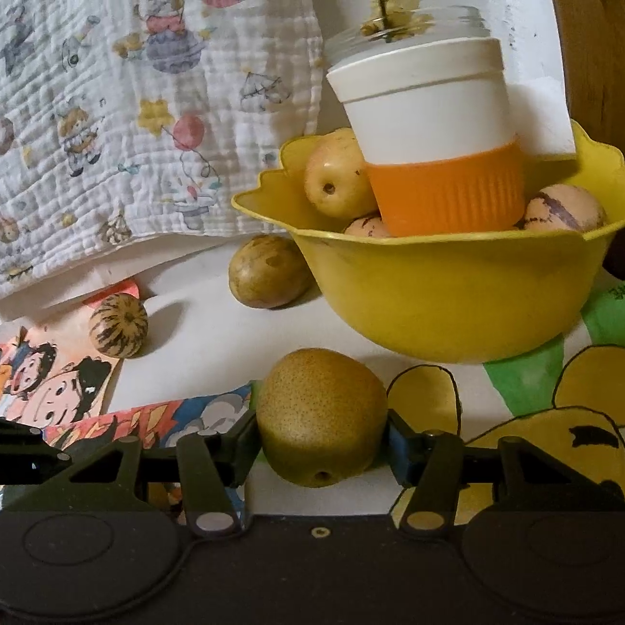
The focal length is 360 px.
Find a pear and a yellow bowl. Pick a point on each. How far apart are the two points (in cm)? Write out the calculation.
Pear: pixel (320, 408), depth ≈ 12.0 cm
Yellow bowl: pixel (481, 296), depth ≈ 12.1 cm
Gap in the image plane ≈ 7.0 cm
Depth gap = 12.1 − 12.0 = 0.1 cm
Distance = √(gap in the image plane² + depth gap²) = √(7.0² + 0.1²) = 7.0 cm
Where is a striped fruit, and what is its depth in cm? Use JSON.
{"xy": [118, 326], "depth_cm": 24.3}
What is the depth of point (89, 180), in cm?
22.9
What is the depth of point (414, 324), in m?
0.149
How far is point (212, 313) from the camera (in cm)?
28.2
